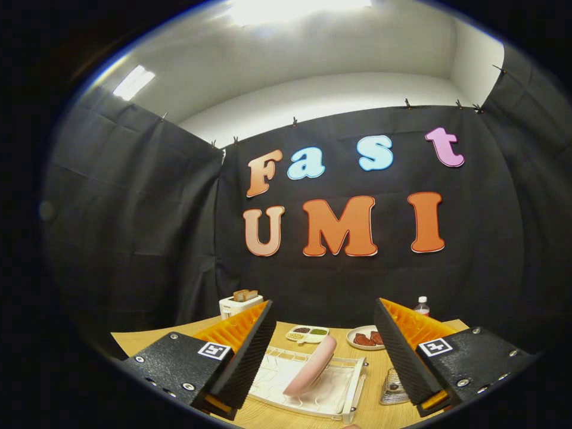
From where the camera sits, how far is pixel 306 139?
1081mm

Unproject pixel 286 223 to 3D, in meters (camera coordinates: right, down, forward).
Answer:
(0.000, 0.050, 0.985)

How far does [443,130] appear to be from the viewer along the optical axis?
27.18 inches

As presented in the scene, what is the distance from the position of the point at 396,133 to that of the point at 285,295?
1.111 meters

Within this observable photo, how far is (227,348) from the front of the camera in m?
0.072

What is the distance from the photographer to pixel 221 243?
117.9 centimetres

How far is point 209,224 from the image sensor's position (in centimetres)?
119.8

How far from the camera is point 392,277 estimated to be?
67.0 cm

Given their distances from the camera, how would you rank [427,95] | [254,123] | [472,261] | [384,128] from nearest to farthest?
[472,261] → [384,128] → [427,95] → [254,123]

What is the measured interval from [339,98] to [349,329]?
70.25 inches

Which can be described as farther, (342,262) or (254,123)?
(254,123)

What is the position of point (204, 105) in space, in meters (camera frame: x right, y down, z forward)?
(-1.175, -1.640, 2.026)

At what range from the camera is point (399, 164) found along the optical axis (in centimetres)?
77.5

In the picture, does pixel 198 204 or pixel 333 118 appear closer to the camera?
pixel 333 118

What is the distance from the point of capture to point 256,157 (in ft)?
4.040

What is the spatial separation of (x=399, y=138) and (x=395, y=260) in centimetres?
69.7

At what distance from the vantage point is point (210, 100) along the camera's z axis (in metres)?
1.952

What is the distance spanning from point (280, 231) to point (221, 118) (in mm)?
1793

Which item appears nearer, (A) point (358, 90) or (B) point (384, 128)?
(B) point (384, 128)

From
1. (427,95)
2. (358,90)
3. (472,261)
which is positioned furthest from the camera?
(358,90)

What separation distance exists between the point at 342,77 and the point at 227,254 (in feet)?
6.700

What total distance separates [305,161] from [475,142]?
97.3 cm

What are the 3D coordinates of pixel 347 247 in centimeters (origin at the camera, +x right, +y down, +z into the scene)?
(26.2, 16.4, 79.8)
